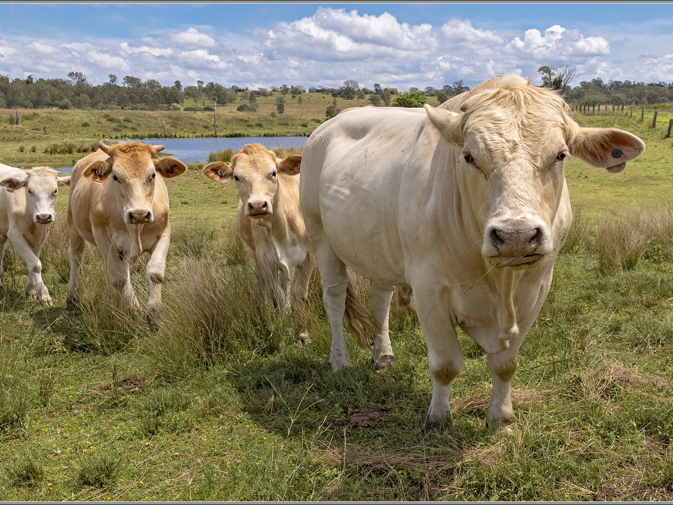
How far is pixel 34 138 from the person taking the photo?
166 feet

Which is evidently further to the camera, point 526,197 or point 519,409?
point 519,409

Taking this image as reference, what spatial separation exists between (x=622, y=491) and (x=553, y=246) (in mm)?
1477

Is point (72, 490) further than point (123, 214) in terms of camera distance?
No

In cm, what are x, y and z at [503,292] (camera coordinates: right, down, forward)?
(98, 23, 333)

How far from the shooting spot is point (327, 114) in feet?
239

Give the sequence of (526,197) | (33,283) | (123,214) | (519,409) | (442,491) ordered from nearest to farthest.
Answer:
(526,197), (442,491), (519,409), (123,214), (33,283)

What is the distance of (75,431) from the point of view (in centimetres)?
431

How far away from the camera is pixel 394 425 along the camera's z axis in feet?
13.4

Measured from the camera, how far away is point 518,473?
3.26 meters

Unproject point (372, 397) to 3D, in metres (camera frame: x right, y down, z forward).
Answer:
(0.29, 1.16, 4.56)

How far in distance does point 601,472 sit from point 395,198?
7.11ft

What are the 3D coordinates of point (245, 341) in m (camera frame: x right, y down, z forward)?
(-0.92, 0.89, 5.69)

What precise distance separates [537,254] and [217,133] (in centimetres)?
6802

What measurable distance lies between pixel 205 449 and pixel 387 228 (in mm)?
2051

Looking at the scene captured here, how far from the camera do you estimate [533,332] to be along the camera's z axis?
548cm

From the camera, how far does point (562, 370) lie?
4754 mm

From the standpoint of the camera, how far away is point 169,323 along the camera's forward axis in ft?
18.1

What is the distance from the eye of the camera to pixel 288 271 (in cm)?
676

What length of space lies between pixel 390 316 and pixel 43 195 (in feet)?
17.2

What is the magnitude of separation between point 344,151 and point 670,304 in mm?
4084

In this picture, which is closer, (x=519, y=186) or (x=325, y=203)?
(x=519, y=186)

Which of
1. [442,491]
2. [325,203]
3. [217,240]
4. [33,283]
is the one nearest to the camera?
[442,491]
